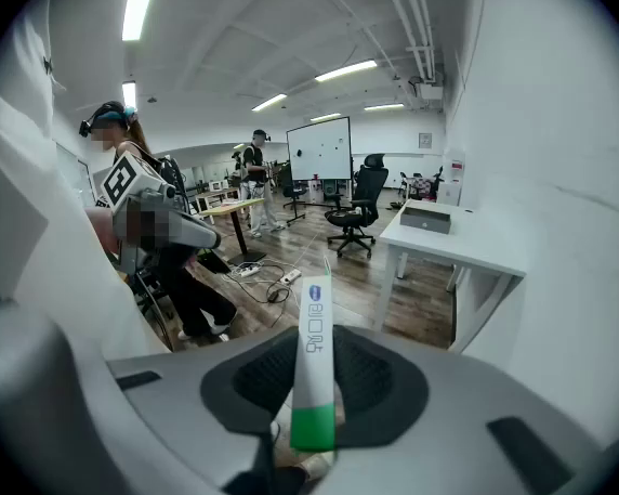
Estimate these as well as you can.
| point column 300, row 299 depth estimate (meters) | 1.38 |
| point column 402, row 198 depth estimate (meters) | 4.38 |
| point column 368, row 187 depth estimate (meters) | 1.85 |
